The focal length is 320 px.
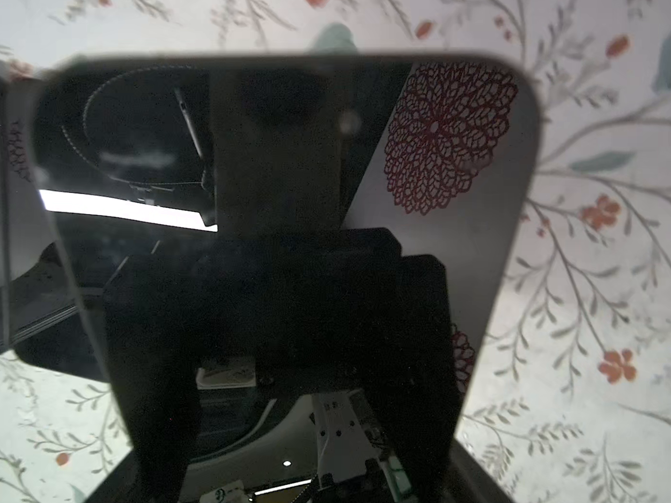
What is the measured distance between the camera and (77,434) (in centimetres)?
18.3

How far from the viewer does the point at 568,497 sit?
7.66 inches

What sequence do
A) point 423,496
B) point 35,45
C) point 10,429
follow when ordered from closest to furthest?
1. point 423,496
2. point 35,45
3. point 10,429

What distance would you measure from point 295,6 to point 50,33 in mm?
124

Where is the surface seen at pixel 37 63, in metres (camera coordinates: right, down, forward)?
(-0.153, -0.091, 0.151)

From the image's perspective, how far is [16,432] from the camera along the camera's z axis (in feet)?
0.598

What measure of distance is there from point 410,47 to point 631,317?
0.166m

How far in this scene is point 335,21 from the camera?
15.4 centimetres

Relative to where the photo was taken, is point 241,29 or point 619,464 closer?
point 241,29

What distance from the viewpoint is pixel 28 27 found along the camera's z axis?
14.9 cm

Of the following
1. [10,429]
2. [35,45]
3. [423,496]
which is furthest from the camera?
[10,429]

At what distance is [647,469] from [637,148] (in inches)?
6.33

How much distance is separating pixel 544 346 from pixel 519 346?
12mm

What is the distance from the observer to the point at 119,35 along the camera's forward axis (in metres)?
0.151

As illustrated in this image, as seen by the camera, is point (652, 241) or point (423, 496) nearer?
point (423, 496)

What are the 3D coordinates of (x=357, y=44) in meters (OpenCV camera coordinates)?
(0.010, -0.091, 0.156)

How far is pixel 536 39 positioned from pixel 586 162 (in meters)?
0.058

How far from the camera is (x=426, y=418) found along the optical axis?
83 mm

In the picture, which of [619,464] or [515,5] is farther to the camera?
[619,464]

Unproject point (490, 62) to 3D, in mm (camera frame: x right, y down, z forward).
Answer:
(70, -81, 159)

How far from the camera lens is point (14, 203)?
15.2cm

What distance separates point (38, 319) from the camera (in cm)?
16.3

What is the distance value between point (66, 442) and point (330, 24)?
272 millimetres
